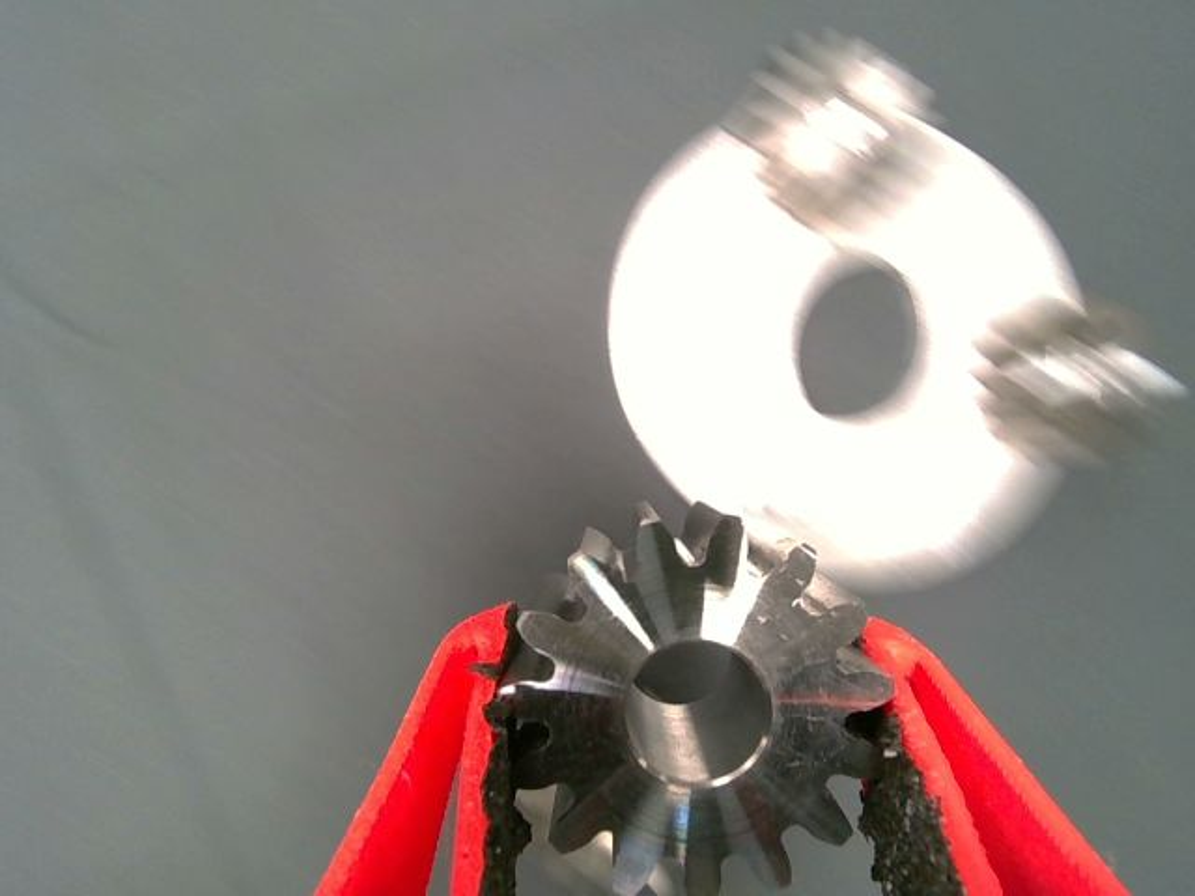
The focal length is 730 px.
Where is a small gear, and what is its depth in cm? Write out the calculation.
Pixel: (706, 680)
Edges: (516, 663), (873, 752)
Apparent span = √((873 − 516)² + (752 − 663)²) = 368 px
Real span ≈ 3.9 cm
Distance = focal length × real span ÷ apparent span = 730 × 3.9 ÷ 368 = 7.7 cm
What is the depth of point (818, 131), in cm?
18.7
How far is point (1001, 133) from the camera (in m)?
0.227
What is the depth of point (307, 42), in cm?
19.9
